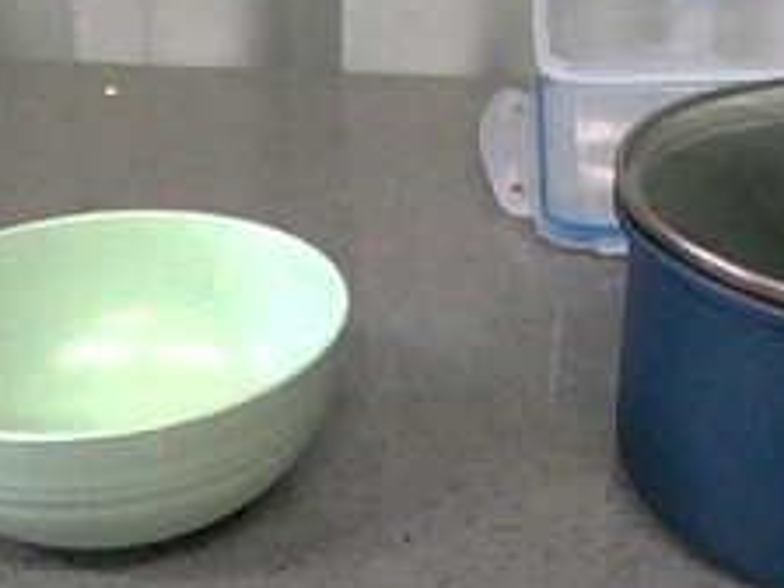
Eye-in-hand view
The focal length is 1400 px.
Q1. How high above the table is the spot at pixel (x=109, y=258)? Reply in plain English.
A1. It's 46 millimeters up.

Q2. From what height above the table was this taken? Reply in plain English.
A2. It's 226 millimeters up.

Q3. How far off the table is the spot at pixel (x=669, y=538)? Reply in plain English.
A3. It's 0 millimeters up.

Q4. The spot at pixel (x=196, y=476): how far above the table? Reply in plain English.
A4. It's 35 millimeters up.

